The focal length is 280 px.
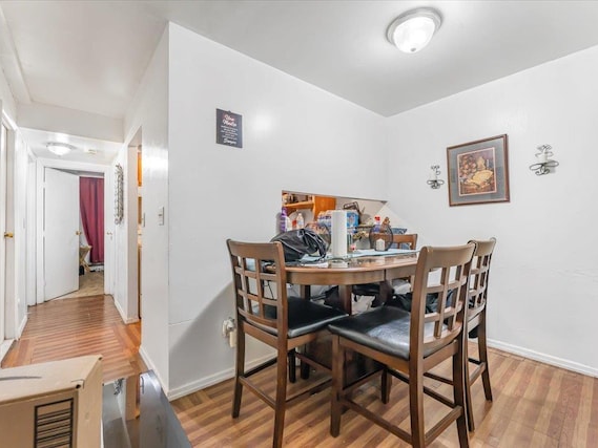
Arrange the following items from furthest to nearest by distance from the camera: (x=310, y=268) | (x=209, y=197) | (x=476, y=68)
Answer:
(x=476, y=68) → (x=209, y=197) → (x=310, y=268)

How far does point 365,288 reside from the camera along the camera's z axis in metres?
2.18

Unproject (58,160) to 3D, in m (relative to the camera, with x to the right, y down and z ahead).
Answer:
(-3.39, -0.90, 3.92)

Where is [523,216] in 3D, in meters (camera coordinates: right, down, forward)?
(1.85, -0.06, 2.29)

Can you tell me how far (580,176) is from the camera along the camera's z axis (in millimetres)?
2041

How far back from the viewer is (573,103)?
2.08 meters

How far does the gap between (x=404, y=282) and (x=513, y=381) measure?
92 cm

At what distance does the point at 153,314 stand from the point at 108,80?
2.02 m

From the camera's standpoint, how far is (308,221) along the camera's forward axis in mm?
3168

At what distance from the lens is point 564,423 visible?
1468 millimetres

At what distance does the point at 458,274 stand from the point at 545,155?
69.2 inches

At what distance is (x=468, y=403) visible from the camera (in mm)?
1411

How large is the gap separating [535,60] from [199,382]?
3.39 m

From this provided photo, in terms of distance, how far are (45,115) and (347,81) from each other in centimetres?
300

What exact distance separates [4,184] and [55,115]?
0.97 metres

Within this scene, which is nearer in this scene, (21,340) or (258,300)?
(258,300)

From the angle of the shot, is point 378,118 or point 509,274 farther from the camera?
point 378,118

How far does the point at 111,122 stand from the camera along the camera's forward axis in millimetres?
3143

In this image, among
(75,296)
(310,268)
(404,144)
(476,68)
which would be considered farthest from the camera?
(75,296)

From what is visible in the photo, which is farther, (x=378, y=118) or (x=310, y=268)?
(x=378, y=118)

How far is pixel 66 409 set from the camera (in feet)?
1.69

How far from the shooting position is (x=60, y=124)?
9.36ft

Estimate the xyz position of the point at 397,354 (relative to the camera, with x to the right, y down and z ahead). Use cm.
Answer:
(39, 52, 111)
